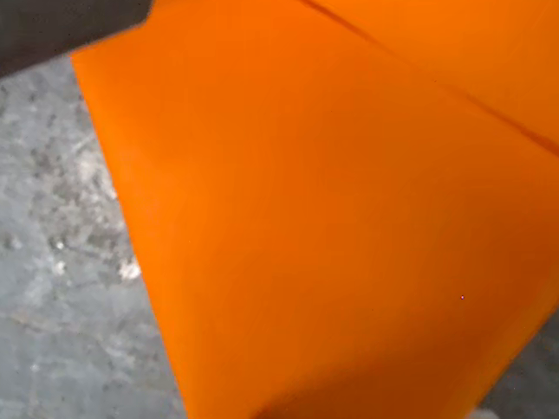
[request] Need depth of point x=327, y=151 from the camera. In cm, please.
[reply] 8.1 cm
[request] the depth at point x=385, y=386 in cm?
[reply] 9.1 cm
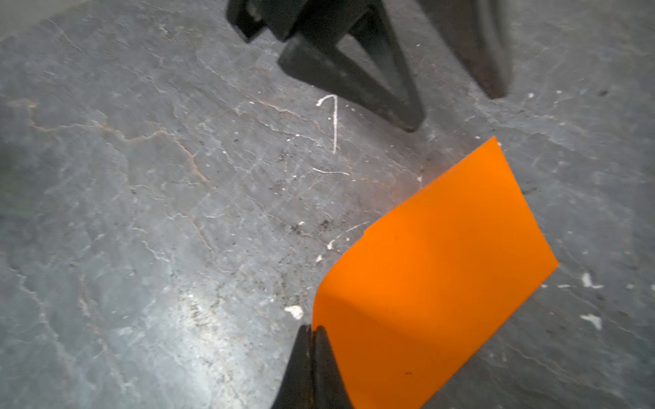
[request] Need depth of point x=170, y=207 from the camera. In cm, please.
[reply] 19.7 cm
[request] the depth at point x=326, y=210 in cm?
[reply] 18.9 cm
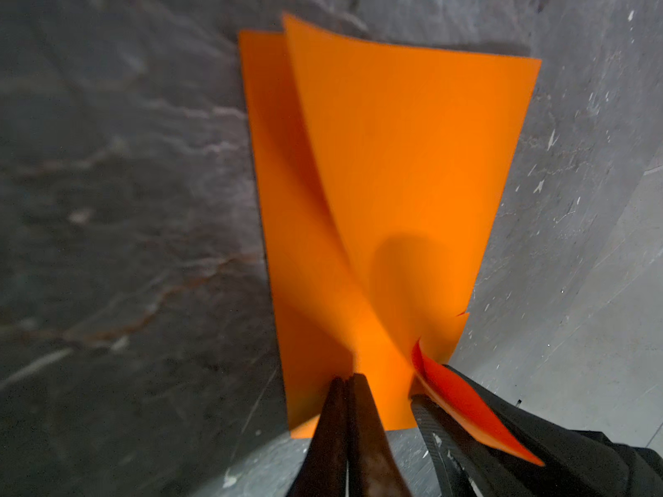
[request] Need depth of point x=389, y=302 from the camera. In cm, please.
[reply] 9.1 cm
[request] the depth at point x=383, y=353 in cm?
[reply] 10.3 cm
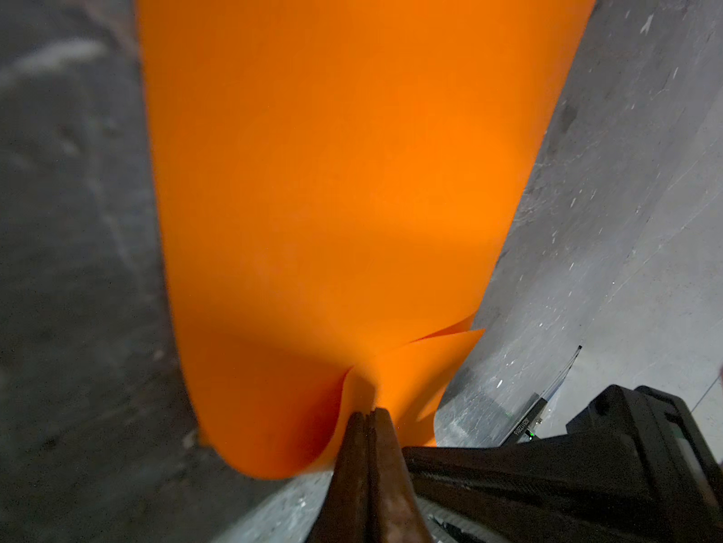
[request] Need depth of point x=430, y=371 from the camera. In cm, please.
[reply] 11.5 cm
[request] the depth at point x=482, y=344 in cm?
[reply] 15.2 cm
